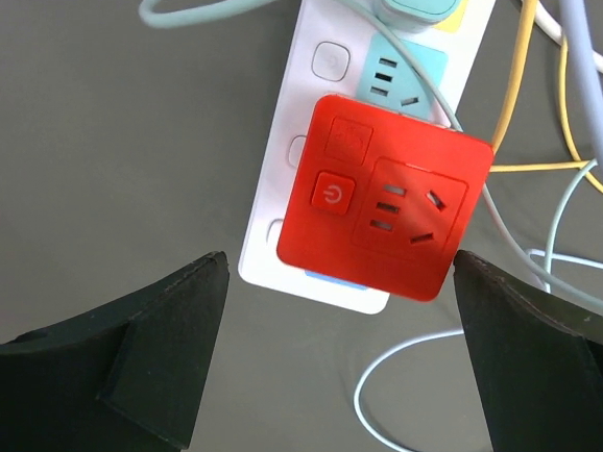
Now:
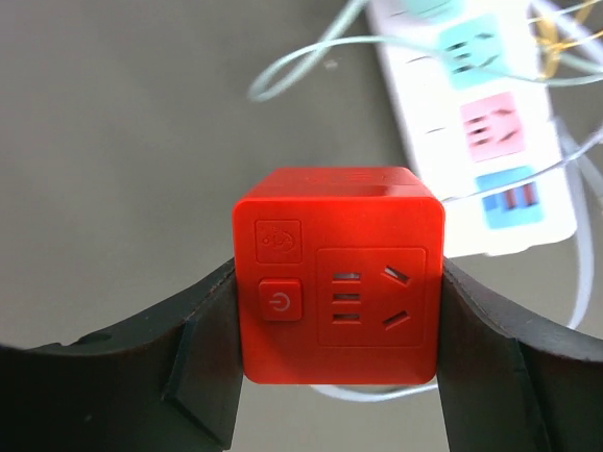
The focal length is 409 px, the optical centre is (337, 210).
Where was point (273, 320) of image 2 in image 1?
moved
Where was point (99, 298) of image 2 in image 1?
[447, 380]
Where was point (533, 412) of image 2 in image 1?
on the gripper
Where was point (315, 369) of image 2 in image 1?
moved
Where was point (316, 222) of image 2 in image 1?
moved
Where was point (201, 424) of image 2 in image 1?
on the gripper
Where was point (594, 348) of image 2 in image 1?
on the gripper
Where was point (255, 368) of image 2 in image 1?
moved
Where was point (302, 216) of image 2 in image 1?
moved
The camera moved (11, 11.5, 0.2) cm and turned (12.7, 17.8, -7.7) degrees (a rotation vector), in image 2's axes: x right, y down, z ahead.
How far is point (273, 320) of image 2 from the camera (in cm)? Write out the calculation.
In image 1: it moved, so can't triangulate
Depth by eye ≈ 11.3 cm
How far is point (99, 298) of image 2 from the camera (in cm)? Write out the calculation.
In image 1: (447, 380)
Lens distortion: small
With the camera's turn undone = (447, 380) rotated by (-12.7, -17.8, 7.7) degrees = (290, 499)
Disparity in y = 499 − 298 = 201 px
Pixels from centre = 499 − 210 = 289 px
Depth = (focal length × move down − pixels from centre × move ahead) ÷ disparity = (409 × 11.5 − 289 × 0.2) ÷ 201 = (4703.5 − 57.8) ÷ 201 = 4645.7 ÷ 201 = 23.1 cm
